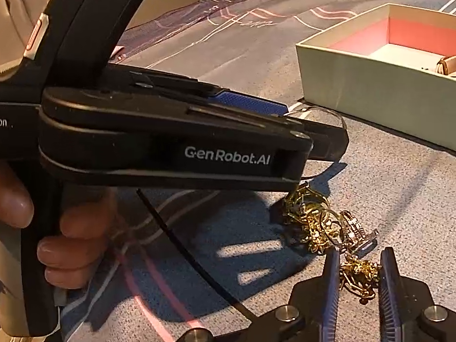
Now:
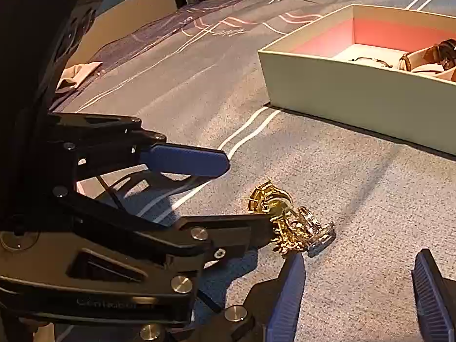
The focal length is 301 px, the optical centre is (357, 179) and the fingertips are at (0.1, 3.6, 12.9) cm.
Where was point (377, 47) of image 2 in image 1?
[412, 49]
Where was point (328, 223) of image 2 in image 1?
[370, 230]
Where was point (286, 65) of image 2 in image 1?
[325, 61]
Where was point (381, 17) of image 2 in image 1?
[417, 19]
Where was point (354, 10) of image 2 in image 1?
[390, 10]
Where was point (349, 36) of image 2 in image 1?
[384, 35]
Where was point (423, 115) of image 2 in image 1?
out of view
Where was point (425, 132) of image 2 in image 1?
out of view
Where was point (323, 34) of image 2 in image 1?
[359, 32]
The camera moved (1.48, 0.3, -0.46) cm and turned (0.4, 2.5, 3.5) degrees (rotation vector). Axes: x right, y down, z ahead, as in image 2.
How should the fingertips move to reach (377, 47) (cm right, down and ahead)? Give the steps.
Match in image 1: (412, 49)
Lens distortion: too large to triangulate
Estimated depth ≈ 30.5 cm
Right of the camera ≈ 2.2 cm
Down from the camera ≈ -14.4 cm
Offset = (right, down, depth) − fingertips = (2.2, -14.4, 30.5) − (0.1, 3.6, 12.9) = (2.1, -18.0, 17.6) cm
Between the fingers? no
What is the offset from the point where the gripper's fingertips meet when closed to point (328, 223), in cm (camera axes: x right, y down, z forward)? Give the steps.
Match in image 1: (370, 230)
Lens distortion: small
Corrected for the turn = (370, 230) rotated by (-0.4, -2.5, -3.5) degrees = (360, 232)
Disparity in x = 360 − 328 = 32 px
Pixels from centre = 360 − 357 = 3 px
Depth = (focal length × move right − pixels from centre × move ahead) / disparity = (301 × 1.48 − 3 × (-0.46)) / 32 = (445.48 − (-1.38)) / 32 = 446.86 / 32 = 14.0 cm
Right of the camera = (x − centre x) × depth / focal length = (328 − 357) × 14.0 / 301 = -1.3 cm
Down from the camera = (y − centre y) × depth / focal length = (223 − 179) × 14.0 / 301 = 2.0 cm
Offset = (right, down, depth) − fingertips = (-1.3, 2.0, 14.0) − (0.1, 3.6, 12.9) = (-1.4, -1.6, 1.1) cm
Between the fingers? maybe
